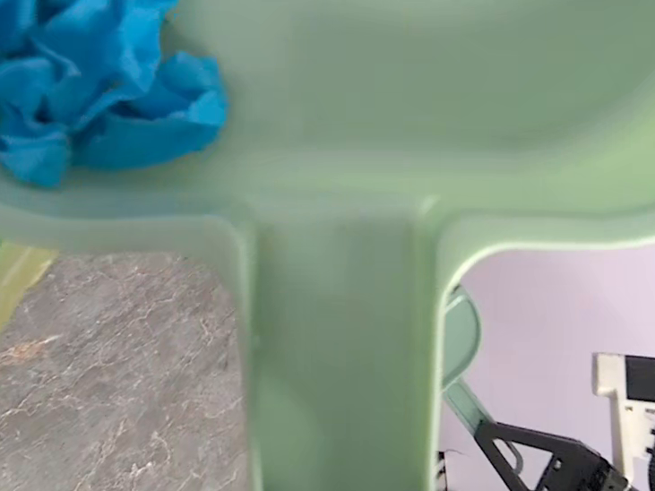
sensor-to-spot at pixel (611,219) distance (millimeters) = 73
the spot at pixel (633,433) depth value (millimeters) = 468
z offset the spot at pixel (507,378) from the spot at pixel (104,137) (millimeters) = 754
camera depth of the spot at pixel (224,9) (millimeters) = 100
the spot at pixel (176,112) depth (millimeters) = 98
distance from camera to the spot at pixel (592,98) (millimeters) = 98
